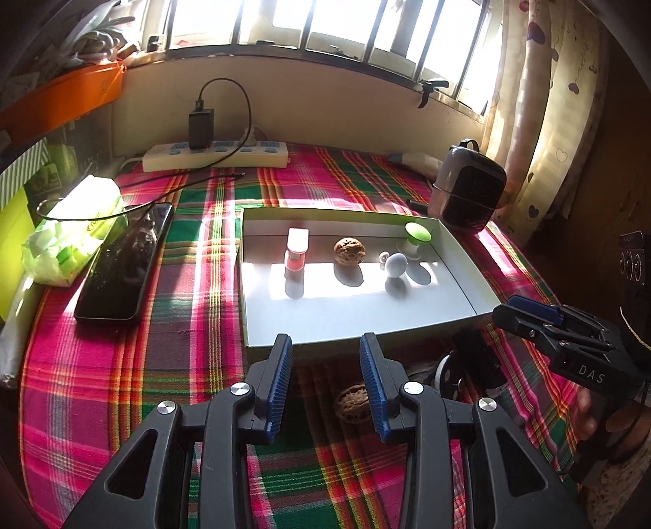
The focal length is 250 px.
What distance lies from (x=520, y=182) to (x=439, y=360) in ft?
1.663

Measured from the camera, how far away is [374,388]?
8.2 cm

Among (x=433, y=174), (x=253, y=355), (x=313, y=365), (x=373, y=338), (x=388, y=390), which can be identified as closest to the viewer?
(x=388, y=390)

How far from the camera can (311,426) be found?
0.140 meters

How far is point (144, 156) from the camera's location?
12.01 inches

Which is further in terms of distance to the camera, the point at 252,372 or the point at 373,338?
the point at 373,338

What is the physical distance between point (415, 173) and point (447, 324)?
452 mm

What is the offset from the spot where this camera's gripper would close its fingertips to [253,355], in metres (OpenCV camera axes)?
(-0.042, 0.012, 0.008)

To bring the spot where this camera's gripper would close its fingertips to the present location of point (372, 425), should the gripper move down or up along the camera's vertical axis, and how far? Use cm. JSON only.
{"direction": "down", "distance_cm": 6.7}

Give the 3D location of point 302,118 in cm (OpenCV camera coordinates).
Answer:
(-4.9, -33.5, 45.4)

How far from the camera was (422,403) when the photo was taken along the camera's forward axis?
0.226 ft

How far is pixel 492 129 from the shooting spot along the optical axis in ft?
1.428

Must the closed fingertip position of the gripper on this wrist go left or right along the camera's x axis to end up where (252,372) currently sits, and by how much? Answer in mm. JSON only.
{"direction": "left", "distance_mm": 28}

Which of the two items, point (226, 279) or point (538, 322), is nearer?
point (538, 322)

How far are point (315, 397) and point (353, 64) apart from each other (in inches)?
22.63

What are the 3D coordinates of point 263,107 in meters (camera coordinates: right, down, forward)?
(-0.124, -0.342, 0.413)

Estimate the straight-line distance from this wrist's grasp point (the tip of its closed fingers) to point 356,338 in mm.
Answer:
28

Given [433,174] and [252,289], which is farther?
[433,174]

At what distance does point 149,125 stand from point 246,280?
0.446 m

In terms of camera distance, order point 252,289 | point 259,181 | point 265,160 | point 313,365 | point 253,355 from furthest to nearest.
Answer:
point 265,160, point 259,181, point 252,289, point 313,365, point 253,355

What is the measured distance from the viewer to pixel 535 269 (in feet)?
1.221

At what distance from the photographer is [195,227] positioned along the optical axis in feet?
0.796

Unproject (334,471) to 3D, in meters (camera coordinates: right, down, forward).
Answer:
(0.006, 0.121, 0.121)

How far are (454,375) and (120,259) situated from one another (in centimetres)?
30.7

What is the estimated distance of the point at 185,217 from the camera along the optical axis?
0.251m

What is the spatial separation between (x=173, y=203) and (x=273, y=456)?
0.295m

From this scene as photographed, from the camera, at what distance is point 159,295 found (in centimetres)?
17.8
